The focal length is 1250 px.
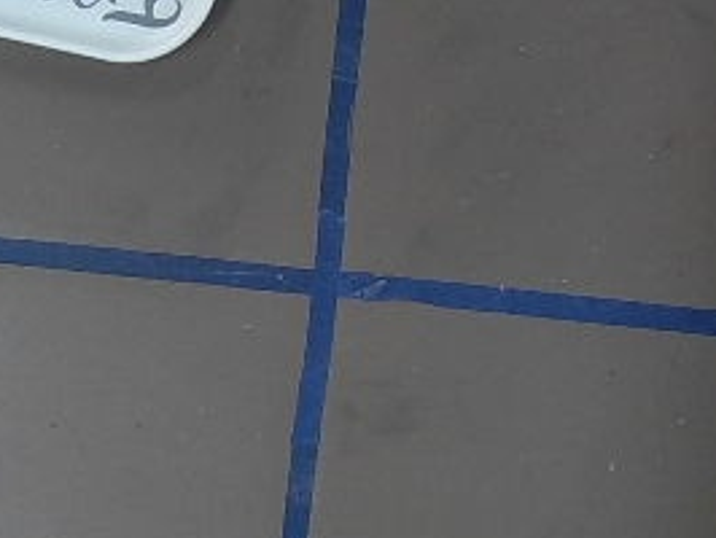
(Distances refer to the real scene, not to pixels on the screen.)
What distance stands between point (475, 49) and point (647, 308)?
0.118 meters

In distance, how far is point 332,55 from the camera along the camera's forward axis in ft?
1.533

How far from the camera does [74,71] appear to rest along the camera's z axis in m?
0.458

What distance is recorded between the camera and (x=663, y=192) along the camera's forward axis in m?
0.481

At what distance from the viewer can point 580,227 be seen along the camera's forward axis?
47.9 centimetres

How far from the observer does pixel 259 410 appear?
1.547 feet

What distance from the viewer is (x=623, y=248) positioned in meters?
0.481

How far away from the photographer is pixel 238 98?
465 mm

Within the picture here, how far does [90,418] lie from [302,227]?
0.353 ft

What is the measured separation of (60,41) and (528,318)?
20.2 cm

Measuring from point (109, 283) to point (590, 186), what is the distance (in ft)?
0.606

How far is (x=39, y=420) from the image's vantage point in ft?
1.519

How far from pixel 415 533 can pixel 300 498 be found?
47 mm

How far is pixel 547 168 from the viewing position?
0.477 metres

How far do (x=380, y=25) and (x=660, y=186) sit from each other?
12.2cm

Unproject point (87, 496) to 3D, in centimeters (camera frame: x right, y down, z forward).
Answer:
(-10.2, 8.6, 46.6)

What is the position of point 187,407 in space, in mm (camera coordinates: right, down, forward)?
(-65, 52, 469)

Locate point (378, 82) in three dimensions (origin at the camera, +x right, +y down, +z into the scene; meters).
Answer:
(0.007, -0.070, 0.469)
